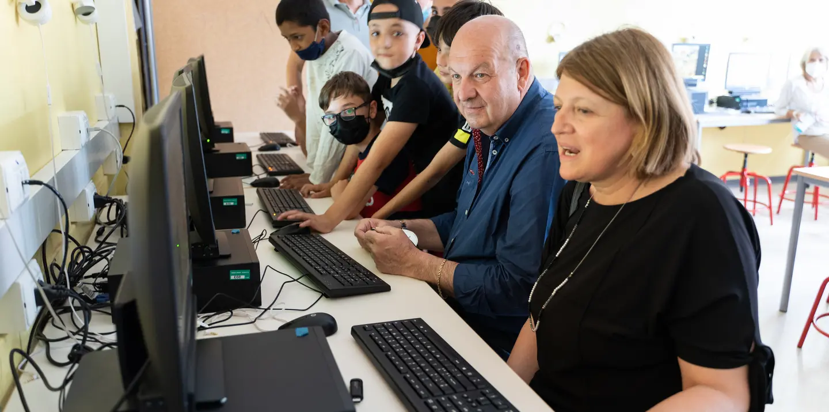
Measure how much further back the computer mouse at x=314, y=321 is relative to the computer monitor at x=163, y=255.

around 2.0 ft

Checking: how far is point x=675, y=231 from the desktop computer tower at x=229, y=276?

around 2.7 ft

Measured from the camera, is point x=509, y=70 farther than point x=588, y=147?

yep

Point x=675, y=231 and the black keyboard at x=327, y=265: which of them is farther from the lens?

the black keyboard at x=327, y=265

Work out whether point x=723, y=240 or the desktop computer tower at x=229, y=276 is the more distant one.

the desktop computer tower at x=229, y=276

